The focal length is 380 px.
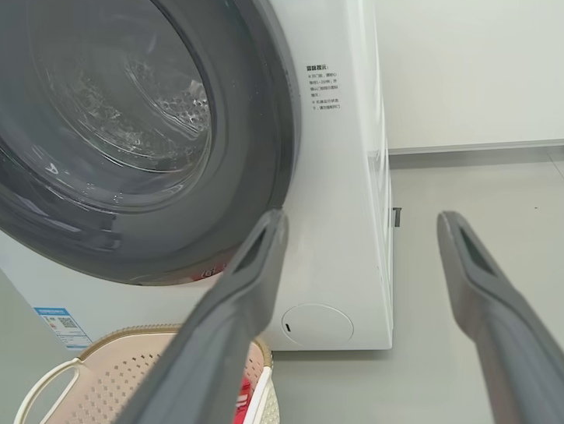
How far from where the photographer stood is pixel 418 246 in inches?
30.62

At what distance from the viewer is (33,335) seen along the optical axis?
2.743 feet

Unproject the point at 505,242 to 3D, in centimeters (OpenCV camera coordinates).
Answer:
(45.7, 6.1, 72.2)

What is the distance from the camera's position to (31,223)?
1.683 ft

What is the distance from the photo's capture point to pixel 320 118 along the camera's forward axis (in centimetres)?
38.4

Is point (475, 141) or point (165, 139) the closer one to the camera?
point (165, 139)

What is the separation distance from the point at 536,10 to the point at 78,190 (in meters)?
0.903

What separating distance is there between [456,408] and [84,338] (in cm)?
59.7

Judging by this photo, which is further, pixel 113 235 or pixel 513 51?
pixel 513 51

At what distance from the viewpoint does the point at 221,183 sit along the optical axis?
16.44 inches

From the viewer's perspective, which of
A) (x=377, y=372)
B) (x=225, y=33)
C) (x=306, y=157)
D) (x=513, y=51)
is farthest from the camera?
(x=513, y=51)

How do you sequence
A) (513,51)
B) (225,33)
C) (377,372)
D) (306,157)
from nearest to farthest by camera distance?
(225,33), (306,157), (377,372), (513,51)

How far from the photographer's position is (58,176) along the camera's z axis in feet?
1.727

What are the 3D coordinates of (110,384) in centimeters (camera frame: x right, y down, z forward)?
(-23.4, 23.9, 56.6)

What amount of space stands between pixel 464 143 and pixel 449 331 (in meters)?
0.554

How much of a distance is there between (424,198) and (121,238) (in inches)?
27.26

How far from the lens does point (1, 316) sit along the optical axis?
91.6 cm

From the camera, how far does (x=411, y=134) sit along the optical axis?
957 mm

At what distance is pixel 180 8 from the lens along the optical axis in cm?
32.3

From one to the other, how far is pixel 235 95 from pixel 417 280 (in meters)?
0.511

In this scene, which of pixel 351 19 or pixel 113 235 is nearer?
pixel 351 19

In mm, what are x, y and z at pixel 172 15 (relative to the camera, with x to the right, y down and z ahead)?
(-88, -161, 332)

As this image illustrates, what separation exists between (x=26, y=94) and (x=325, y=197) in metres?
0.372
